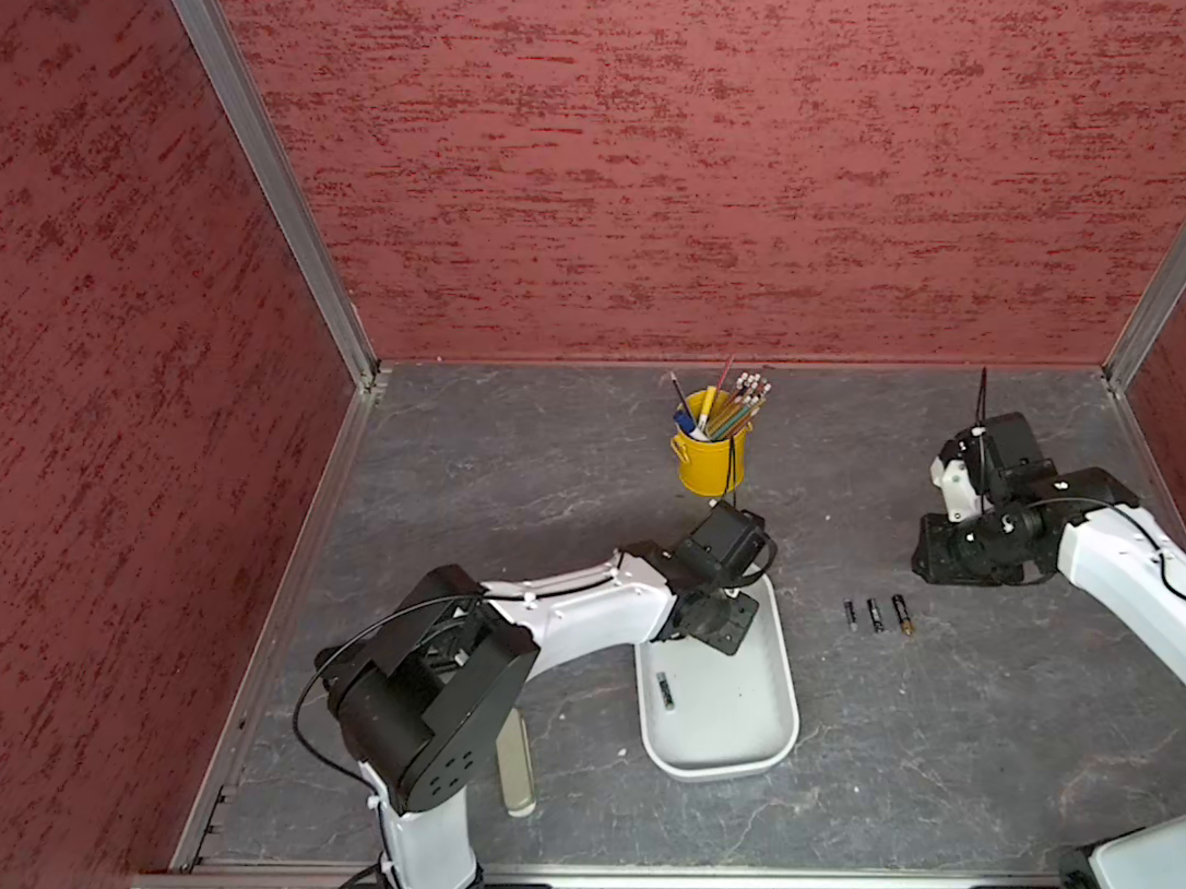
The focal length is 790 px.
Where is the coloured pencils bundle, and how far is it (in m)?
(723, 411), 1.006 m
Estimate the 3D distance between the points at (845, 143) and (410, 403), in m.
0.72
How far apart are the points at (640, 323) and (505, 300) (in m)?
0.20
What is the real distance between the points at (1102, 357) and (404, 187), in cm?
107.1
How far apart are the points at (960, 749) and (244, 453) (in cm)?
91.1
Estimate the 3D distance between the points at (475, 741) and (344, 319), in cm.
86.8
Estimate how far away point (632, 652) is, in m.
0.87
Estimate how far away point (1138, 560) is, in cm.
54.8
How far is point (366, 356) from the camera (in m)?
1.24
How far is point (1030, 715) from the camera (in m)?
0.89
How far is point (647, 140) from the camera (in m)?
0.97
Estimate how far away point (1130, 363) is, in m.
1.24
